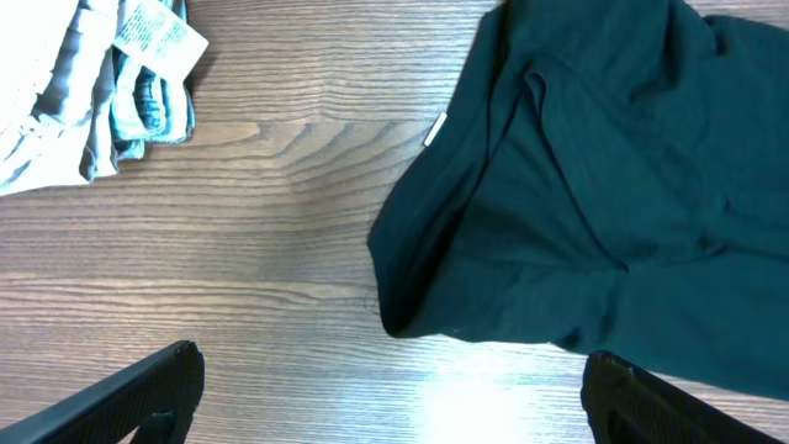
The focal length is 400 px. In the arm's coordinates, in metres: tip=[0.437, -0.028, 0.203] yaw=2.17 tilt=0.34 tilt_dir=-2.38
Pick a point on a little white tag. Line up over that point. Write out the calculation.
Little white tag: pixel (157, 38)
Going straight down, the gripper lands at: (409, 238)
Gap right in the image: about -0.155 m
Gap up in the image: about 0.126 m
Image right, in the arm's axes = (cos(yaw), sin(yaw)) = (cos(2.17), sin(2.17)) = (-0.564, 0.826)
Image up, in the arm's axes = (-sin(yaw), cos(yaw)) = (-0.826, -0.564)
Move = gap right * image right + gap up * image up = -0.155 * (-0.564, 0.826) + 0.126 * (-0.826, -0.564) = (-0.017, -0.199) m
New position = tip + move = (0.437, -0.028) + (-0.017, -0.199) = (0.420, -0.227) m
Distance to move = sqrt((-0.017)^2 + (-0.199)^2) = 0.200 m
Lined up already (within 0.02 m)? 0.200 >= 0.02, so no
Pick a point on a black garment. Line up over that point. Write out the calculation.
Black garment: pixel (582, 227)
Going straight down, the gripper lands at: (409, 238)
Gap right in the image: about 0.120 m
Gap up in the image: about 0.011 m
Image right, in the arm's axes = (cos(yaw), sin(yaw)) = (cos(2.17), sin(2.17)) = (-0.564, 0.826)
Image up, in the arm's axes = (-sin(yaw), cos(yaw)) = (-0.826, -0.564)
Move = gap right * image right + gap up * image up = 0.120 * (-0.564, 0.826) + 0.011 * (-0.826, -0.564) = (-0.077, 0.093) m
New position = tip + move = (0.437, -0.028) + (-0.077, 0.093) = (0.360, 0.065) m
Distance to move = sqrt((-0.077)^2 + 0.093^2) = 0.121 m
Lined up already (within 0.02 m)? 0.121 >= 0.02, so no
